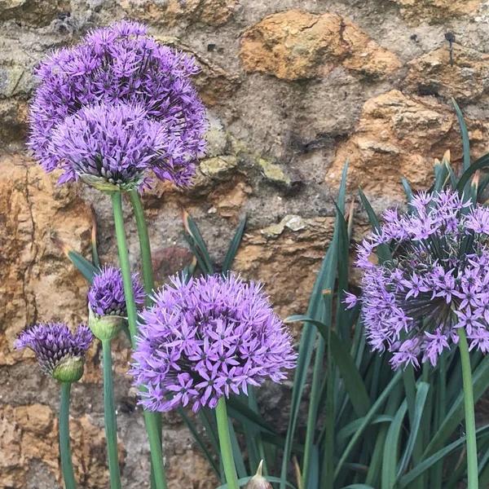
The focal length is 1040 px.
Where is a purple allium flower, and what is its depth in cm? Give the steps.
Position in the image: (121, 83)
Edges: (39, 86), (205, 121)
Size in pixels = sqrt((205 - 39)^2 + (121 - 86)^2) = 170 px
Real size ≈ 9.2 cm
Distance = focal length * real size / size in pixels = 1040 * 9.2 / 170 = 56.3 cm
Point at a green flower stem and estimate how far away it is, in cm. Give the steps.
Position in the image: (125, 266)
Edges: (114, 191), (134, 346)
Size in pixels = sqrt((134 - 114)^2 + (346 - 191)^2) = 156 px
Real size ≈ 7.8 cm
Distance = focal length * real size / size in pixels = 1040 * 7.8 / 156 = 52.0 cm
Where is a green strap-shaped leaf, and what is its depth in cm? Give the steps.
Position in the image: (307, 347)
Edges: (280, 486), (346, 164)
Size in pixels = sqrt((346 - 280)^2 + (486 - 164)^2) = 329 px
Real size ≈ 21.3 cm
Distance = focal length * real size / size in pixels = 1040 * 21.3 / 329 = 67.3 cm
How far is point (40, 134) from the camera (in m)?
0.567
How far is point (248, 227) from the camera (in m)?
0.722
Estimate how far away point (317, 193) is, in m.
0.724
